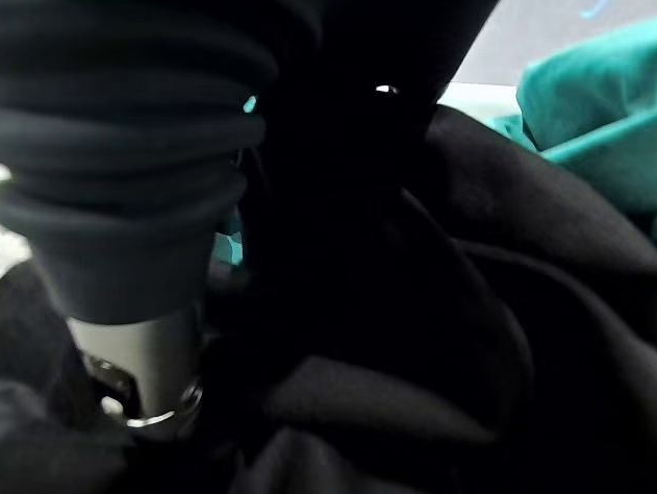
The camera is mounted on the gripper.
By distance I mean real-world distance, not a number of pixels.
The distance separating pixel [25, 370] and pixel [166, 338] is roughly 5 centimetres.
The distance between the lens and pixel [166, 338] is 7 centimetres.
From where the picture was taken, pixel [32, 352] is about 9 centimetres away.
